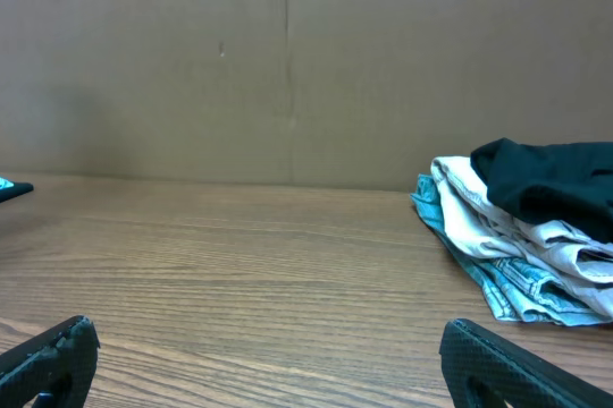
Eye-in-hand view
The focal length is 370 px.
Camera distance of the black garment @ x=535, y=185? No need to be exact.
310 mm
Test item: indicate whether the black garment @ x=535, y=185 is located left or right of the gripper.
right
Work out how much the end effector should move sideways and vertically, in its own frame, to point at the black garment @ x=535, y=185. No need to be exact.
226 mm right; 44 mm down
